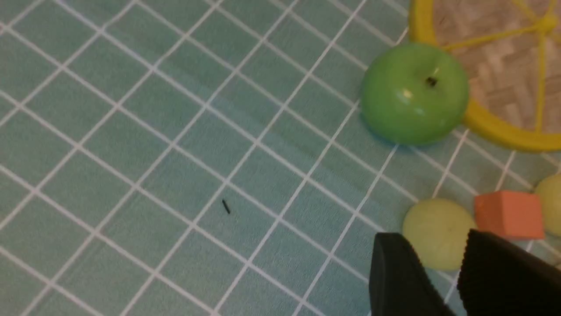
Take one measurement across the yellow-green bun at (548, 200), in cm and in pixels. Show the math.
Actual size ~ 4.5 cm
Edges: (548, 177), (548, 231)
Size in the image = 231 - 177 = 54 px
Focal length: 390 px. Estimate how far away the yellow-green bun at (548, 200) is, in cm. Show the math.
Distance = focal length * actual size / size in the image = 390 * 4.5 / 54 = 32.5 cm
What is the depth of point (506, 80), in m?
0.346
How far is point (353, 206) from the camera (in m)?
0.310
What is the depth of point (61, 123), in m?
0.277
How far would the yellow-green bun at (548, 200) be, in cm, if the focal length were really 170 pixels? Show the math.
Distance = focal length * actual size / size in the image = 170 * 4.5 / 54 = 14.2 cm
